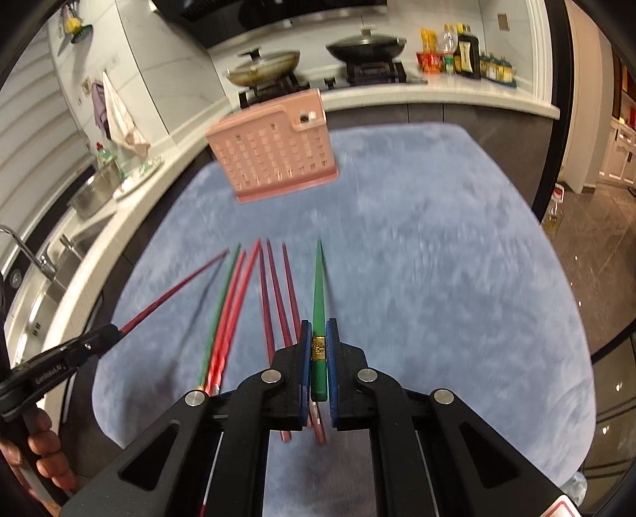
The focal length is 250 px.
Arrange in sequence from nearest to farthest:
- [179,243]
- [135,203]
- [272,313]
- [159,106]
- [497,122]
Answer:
[272,313] → [179,243] → [135,203] → [497,122] → [159,106]

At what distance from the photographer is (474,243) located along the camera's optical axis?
0.250 meters

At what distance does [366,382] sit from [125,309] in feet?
1.451

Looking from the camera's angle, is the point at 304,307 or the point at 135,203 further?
the point at 135,203

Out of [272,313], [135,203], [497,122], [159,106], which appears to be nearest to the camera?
[272,313]

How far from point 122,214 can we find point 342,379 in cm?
63.2

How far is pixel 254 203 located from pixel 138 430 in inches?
15.59

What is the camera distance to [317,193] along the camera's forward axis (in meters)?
0.378

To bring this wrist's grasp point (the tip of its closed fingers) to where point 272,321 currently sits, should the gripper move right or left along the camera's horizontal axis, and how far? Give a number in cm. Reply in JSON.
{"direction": "left", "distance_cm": 5.1}

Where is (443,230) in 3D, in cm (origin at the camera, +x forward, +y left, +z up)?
(27.3, -15.2, 4.5)

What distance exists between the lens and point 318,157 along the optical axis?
1.180 feet

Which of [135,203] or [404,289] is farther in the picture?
[135,203]

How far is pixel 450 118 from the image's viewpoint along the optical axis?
1.973ft

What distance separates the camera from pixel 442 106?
577 mm

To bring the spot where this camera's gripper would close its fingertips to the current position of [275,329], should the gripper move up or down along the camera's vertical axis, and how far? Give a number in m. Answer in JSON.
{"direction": "down", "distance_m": 0.028}

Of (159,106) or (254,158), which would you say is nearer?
(254,158)

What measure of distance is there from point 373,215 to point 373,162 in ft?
0.473

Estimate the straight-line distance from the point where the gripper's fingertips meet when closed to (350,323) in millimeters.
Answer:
109

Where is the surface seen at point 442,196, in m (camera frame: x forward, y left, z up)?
(0.311, -0.175, 0.101)

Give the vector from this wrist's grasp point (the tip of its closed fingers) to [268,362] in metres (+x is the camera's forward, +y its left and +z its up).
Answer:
(0.097, 0.051, -0.056)

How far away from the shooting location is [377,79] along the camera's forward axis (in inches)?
26.59

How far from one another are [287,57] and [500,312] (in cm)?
100.9

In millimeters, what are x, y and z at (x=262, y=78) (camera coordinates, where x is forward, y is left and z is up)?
(708, 215, 712)

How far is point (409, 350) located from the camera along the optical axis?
0.659 ft

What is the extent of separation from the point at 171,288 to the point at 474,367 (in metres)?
0.397

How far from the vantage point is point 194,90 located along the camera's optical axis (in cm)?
78.9

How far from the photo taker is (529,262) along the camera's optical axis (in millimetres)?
213
